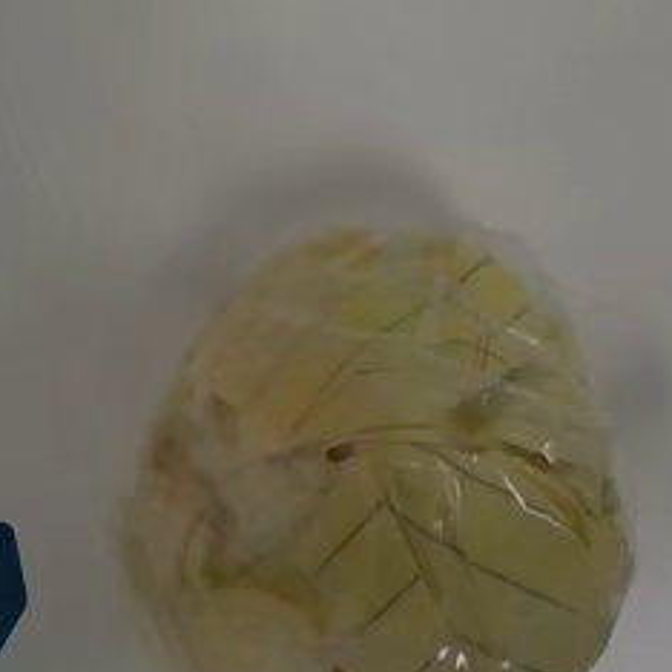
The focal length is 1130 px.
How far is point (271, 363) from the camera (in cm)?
12.9
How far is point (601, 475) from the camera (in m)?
0.127
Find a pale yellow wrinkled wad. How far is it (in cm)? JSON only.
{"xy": [380, 515], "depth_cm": 11.6}
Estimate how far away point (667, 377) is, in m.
0.184
